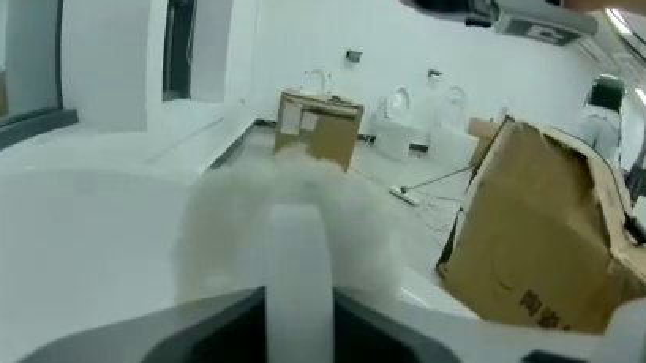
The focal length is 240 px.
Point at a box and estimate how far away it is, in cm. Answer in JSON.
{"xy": [319, 122], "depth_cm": 128.8}
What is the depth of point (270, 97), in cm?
276.1
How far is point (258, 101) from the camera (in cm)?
277.1
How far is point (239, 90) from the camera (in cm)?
175.5
